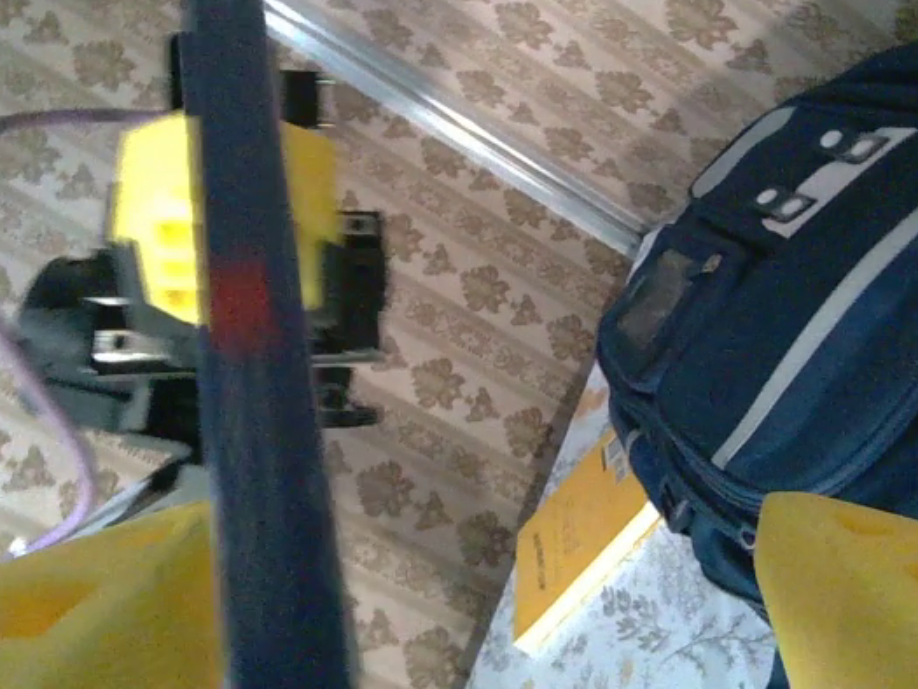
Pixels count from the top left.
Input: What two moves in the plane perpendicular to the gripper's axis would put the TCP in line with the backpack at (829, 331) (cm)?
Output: right by 15.6 cm; down by 8.9 cm
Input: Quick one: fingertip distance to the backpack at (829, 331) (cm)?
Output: 27.2 cm
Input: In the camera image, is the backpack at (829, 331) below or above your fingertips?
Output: above
